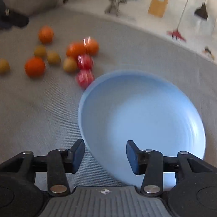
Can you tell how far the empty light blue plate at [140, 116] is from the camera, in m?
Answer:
0.247
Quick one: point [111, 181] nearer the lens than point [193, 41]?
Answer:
Yes.
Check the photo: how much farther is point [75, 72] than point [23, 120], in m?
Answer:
0.079
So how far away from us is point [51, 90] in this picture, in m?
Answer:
0.246
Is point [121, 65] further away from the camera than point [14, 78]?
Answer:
Yes.
